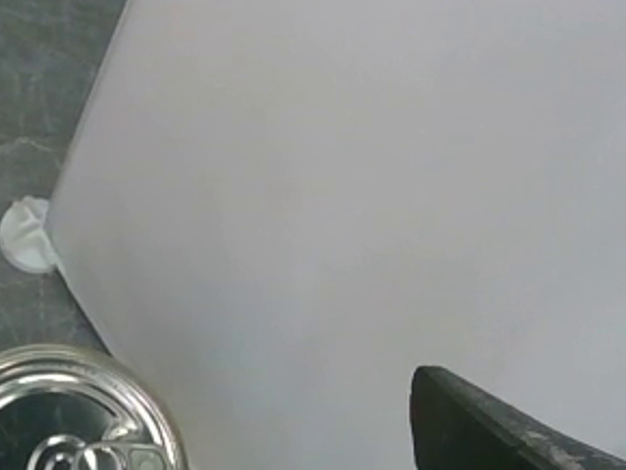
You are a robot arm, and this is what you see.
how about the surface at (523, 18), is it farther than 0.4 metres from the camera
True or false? false
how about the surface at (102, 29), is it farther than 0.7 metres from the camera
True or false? false
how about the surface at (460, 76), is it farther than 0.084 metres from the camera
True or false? true
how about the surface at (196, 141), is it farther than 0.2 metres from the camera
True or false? true
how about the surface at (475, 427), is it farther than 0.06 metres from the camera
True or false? true
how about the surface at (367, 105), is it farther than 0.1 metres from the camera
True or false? true
